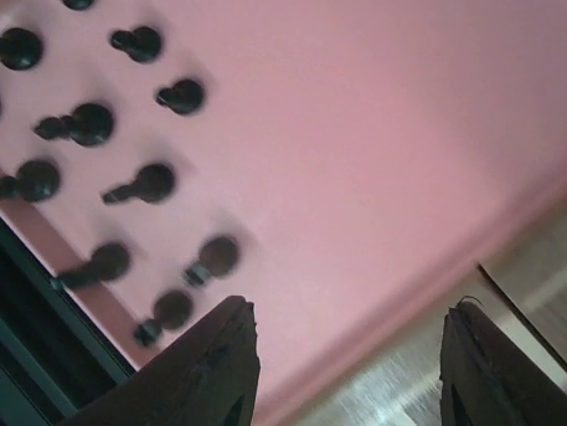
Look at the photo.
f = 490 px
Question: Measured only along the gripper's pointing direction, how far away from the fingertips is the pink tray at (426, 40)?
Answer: 124 millimeters

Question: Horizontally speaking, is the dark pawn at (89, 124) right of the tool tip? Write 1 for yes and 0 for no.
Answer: 0

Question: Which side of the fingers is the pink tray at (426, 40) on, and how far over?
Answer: right by 28 millimeters

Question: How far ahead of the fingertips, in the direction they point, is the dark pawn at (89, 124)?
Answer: 117 millimeters

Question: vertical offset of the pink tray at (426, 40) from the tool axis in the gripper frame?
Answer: up by 29 millimeters

